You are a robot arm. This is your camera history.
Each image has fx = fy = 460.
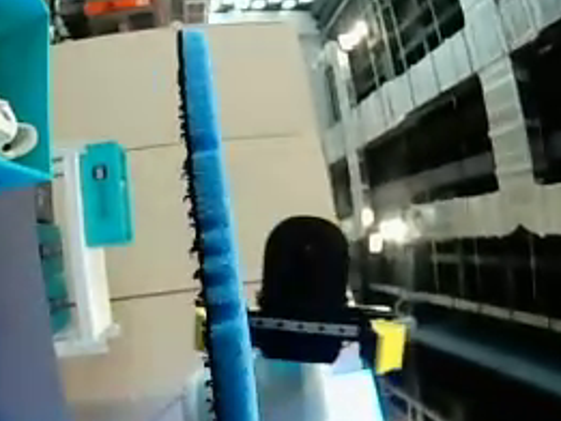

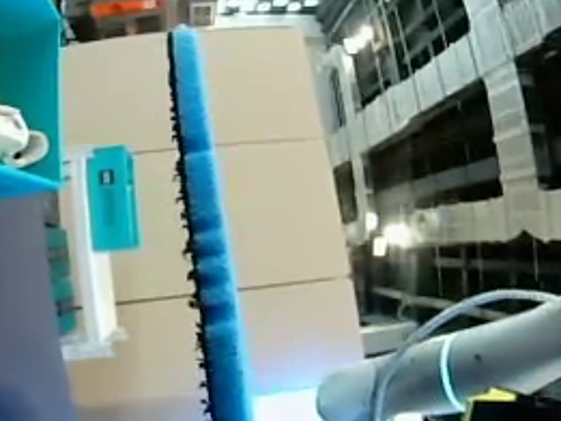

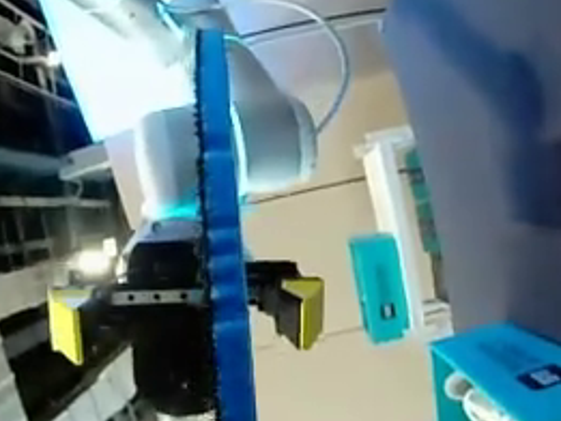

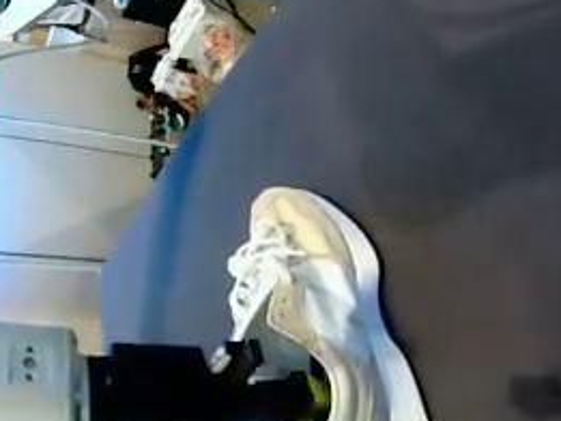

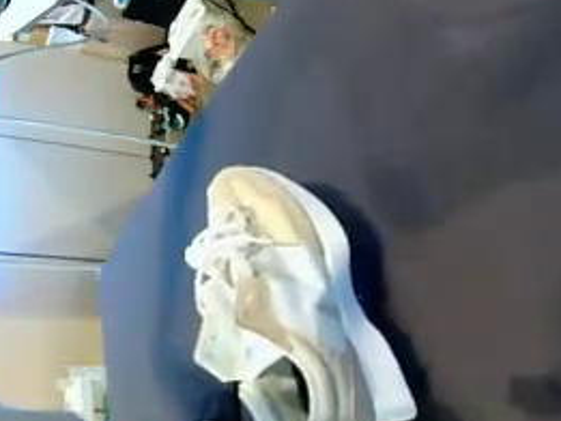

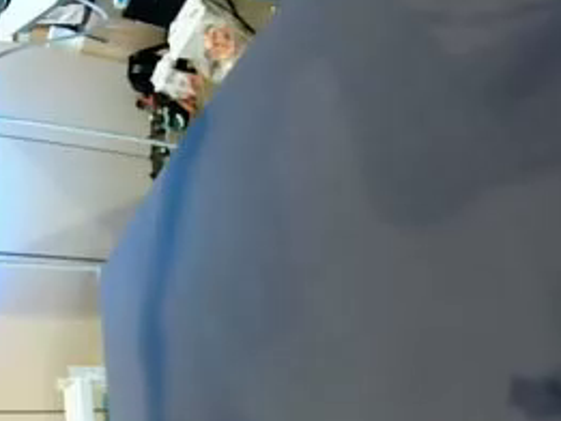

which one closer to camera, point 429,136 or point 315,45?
Point 429,136.
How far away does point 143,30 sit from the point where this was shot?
2.88 meters.
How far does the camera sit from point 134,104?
2.95 meters.
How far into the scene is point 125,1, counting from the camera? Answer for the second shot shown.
3.60 meters.
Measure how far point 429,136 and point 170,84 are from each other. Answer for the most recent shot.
2.56 meters.
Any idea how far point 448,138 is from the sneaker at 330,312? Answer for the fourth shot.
0.17 meters.
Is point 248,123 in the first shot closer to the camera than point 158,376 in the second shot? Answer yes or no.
No.
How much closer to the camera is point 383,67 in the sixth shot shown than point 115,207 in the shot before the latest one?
2.14 meters.
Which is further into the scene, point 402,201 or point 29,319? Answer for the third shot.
Point 29,319.
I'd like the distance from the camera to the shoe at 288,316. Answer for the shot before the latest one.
0.31 meters.
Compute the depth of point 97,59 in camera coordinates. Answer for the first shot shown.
2.44 meters.
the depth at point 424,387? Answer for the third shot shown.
2.44 meters.
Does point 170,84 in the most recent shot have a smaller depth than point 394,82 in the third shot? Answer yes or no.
No.
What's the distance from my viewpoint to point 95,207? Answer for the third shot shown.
6.67 meters.
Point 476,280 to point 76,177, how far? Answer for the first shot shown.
4.98 meters.
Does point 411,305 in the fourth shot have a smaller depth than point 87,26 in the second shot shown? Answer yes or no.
Yes.
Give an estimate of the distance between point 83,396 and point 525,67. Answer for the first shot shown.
4.89 meters.
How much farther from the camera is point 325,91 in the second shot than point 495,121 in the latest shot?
7.32 meters.
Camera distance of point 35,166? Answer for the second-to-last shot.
2.37 meters.
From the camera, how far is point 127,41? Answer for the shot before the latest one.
2.93 meters.
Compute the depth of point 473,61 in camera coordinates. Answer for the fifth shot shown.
0.34 meters.
